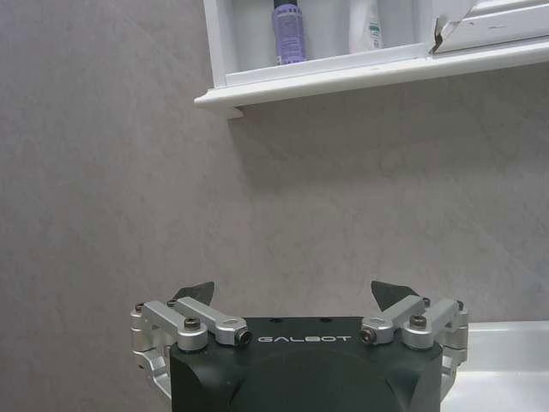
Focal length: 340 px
estimated depth of the point at (370, 150): 0.510 meters
the point at (101, 67) or the point at (298, 81) in front: the point at (298, 81)
depth to the point at (459, 165): 0.497 meters
more distant of the point at (122, 383) / the point at (261, 135): the point at (122, 383)
the point at (66, 196) depth (from camera): 0.593 meters
measured distance the point at (261, 135) to the point at (298, 81): 0.143 meters
